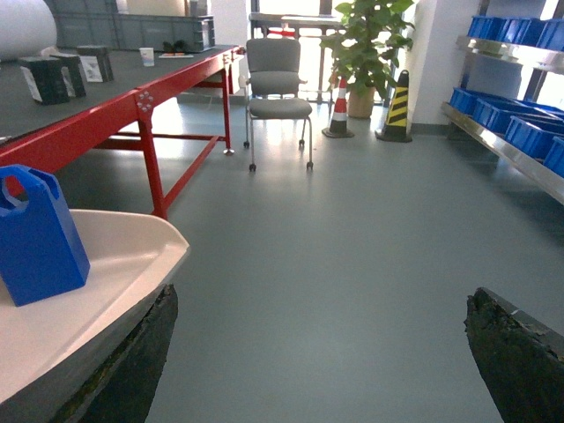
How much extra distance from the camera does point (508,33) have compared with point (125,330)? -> roughly 248.9 cm
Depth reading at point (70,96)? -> roughly 121.5 cm
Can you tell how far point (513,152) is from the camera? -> roughly 235.0 cm
